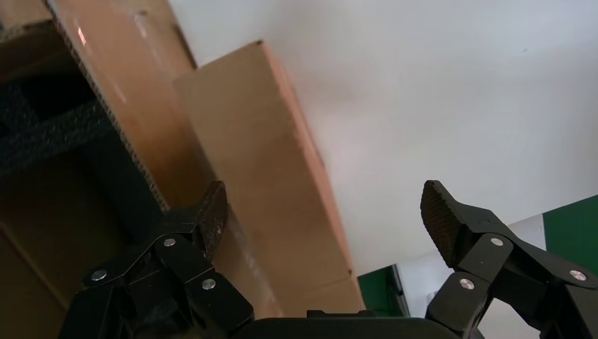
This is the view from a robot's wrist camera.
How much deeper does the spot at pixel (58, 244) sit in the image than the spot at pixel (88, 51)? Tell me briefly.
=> 6.5 in farther.
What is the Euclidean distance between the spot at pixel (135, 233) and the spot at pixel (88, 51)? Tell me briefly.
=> Straight line: 14.4 in.
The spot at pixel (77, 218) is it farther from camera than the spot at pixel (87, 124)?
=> Yes.
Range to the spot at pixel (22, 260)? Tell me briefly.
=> Estimated at 14.9 in.
